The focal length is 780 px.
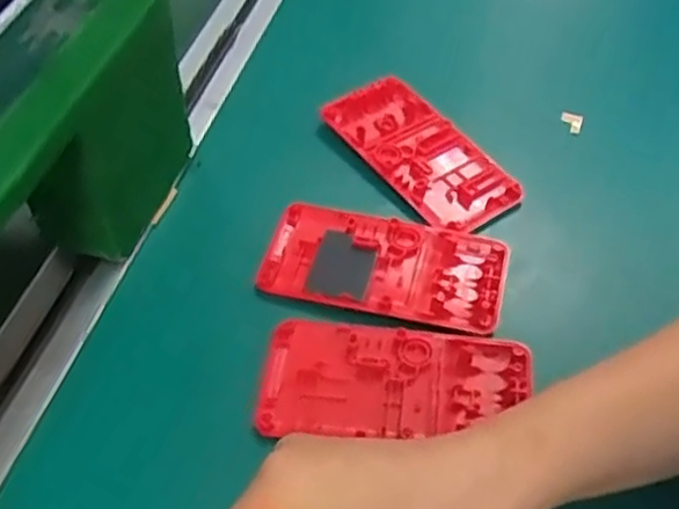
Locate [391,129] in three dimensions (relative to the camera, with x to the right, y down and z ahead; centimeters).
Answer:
(3.2, -7.6, 47.5)

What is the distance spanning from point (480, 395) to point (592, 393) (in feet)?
0.287

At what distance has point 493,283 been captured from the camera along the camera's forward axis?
15.24 inches

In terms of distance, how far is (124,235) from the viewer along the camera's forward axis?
391mm

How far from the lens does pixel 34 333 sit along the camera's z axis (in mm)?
404

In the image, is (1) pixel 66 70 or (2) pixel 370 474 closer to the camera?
(2) pixel 370 474

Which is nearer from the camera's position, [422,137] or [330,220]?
[330,220]

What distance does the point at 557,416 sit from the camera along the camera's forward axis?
0.897ft

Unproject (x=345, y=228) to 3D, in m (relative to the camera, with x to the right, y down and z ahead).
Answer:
(0.004, -0.013, 0.413)

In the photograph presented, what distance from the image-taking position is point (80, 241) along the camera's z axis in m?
0.394

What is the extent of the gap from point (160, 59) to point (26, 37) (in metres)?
0.066

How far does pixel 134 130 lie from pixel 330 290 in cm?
12.3

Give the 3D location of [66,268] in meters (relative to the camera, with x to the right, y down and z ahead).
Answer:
(-0.139, 0.007, 0.408)

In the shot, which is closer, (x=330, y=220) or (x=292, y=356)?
(x=292, y=356)

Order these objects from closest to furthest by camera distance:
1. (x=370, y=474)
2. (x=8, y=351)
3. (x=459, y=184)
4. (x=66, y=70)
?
(x=370, y=474), (x=66, y=70), (x=8, y=351), (x=459, y=184)

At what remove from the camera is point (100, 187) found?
1.211 ft

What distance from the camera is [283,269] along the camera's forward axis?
39.5cm

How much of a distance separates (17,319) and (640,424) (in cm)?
30.0

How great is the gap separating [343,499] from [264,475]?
0.030m

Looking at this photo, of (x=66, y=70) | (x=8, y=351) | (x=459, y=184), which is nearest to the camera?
(x=66, y=70)

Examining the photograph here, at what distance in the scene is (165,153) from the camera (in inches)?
16.47

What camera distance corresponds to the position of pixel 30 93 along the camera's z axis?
0.332m

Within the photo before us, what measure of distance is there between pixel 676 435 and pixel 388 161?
9.02 inches
